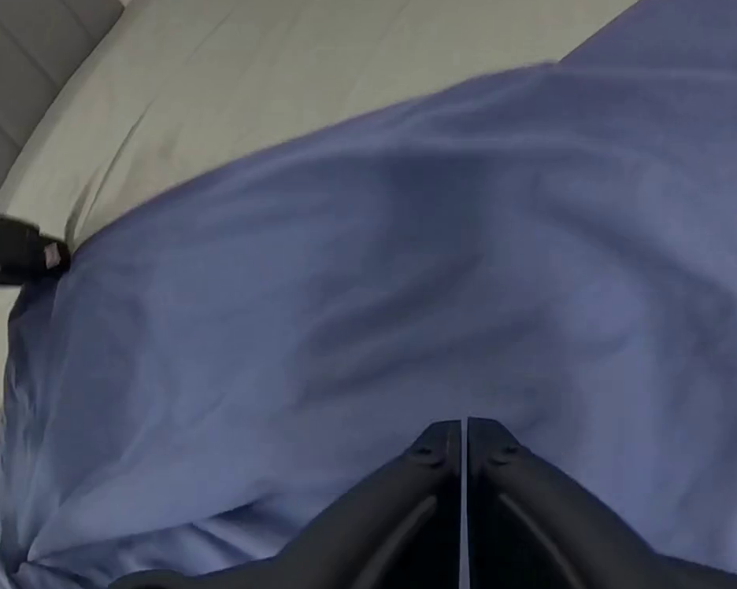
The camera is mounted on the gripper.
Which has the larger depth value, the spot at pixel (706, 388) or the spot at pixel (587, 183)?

Looks like the spot at pixel (587, 183).

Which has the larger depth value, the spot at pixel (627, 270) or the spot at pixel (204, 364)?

Looks like the spot at pixel (204, 364).

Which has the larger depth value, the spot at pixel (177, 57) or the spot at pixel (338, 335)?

Looks like the spot at pixel (177, 57).

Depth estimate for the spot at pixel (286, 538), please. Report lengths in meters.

The camera is 0.180 metres from the spot at pixel (286, 538).

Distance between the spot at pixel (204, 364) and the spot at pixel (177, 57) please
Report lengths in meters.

0.410 metres

